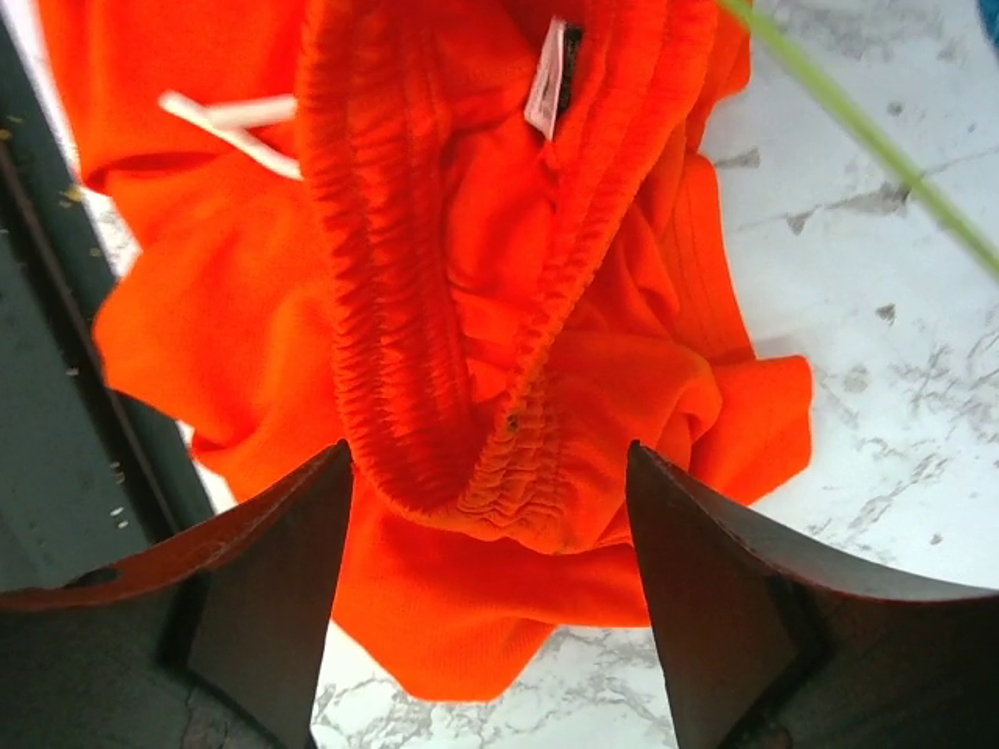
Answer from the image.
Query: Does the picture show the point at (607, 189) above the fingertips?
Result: Yes.
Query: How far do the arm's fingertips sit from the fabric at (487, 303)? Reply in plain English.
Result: From the fingertips, the distance to the fabric at (487, 303) comes to 8cm.
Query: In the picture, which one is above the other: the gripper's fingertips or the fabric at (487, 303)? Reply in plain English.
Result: The fabric at (487, 303) appears above the gripper's fingertips in the picture.
